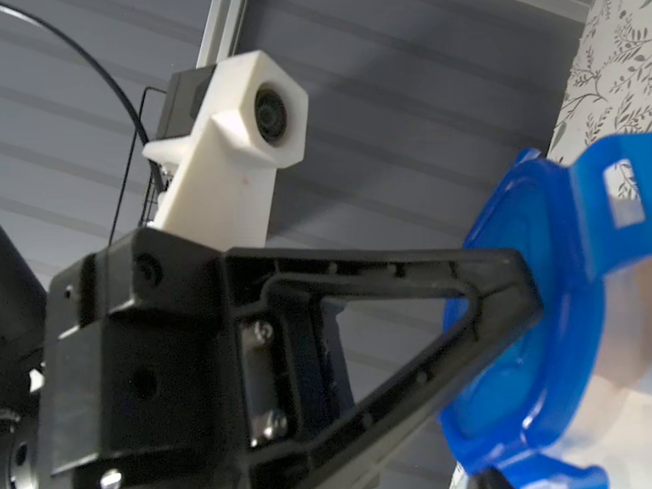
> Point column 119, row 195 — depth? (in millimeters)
526 millimeters
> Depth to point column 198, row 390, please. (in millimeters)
113 millimeters
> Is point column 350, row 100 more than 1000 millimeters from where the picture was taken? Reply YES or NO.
NO
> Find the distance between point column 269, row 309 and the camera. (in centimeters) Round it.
12 centimeters
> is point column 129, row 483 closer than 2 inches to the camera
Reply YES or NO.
NO
